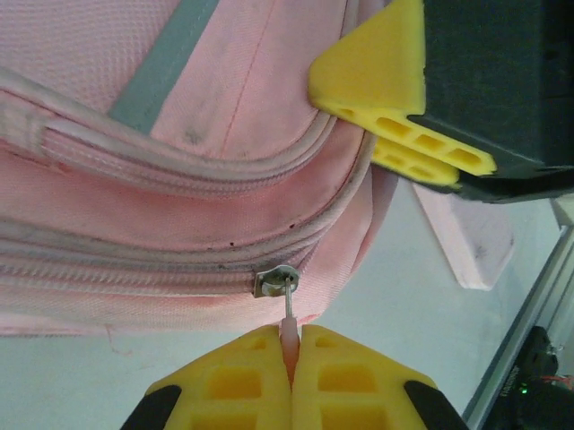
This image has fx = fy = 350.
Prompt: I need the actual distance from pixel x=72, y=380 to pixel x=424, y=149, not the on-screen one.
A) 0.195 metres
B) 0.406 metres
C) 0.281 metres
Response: A

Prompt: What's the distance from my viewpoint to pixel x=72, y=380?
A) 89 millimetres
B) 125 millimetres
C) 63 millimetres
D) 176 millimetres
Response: D

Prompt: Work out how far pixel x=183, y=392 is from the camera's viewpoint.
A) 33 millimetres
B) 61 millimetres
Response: B

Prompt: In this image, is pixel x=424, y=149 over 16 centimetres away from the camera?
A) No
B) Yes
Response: A

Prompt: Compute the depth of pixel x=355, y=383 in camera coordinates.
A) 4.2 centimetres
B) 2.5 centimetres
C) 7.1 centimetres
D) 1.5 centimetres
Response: C

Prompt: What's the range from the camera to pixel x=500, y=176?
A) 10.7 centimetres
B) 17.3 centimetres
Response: A

